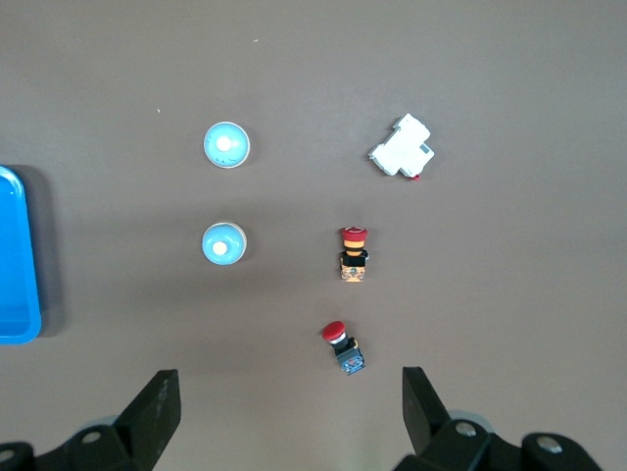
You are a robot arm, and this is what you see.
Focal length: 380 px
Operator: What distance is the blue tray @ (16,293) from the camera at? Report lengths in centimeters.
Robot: 57 cm.
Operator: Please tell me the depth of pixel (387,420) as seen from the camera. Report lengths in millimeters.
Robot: 632 mm.
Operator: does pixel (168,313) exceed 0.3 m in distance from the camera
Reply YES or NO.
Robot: YES.
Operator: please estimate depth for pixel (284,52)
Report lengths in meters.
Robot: 0.52 m.
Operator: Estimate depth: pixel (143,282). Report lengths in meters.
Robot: 0.58 m.
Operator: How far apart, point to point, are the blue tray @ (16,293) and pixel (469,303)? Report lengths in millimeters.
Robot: 702 mm.
